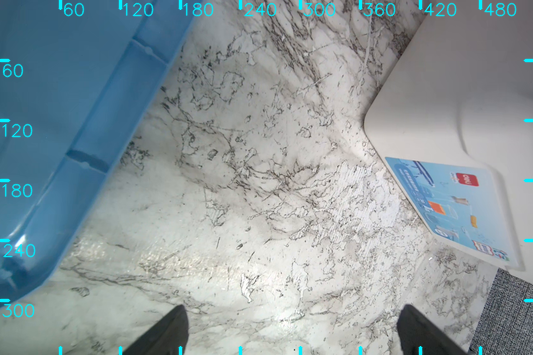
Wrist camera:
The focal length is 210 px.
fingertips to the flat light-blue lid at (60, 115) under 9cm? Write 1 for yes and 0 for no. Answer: 0
